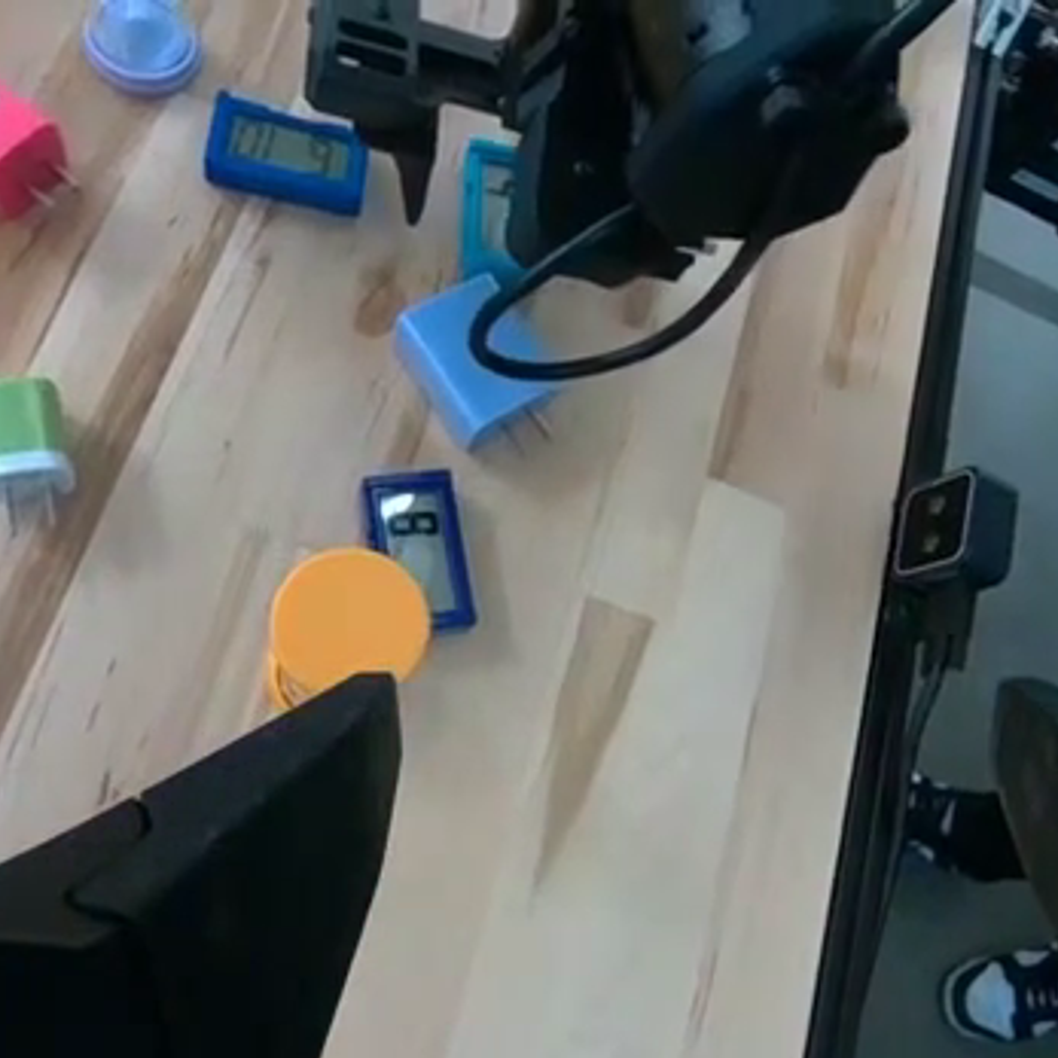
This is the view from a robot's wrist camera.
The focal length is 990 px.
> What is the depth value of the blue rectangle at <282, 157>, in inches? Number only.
16
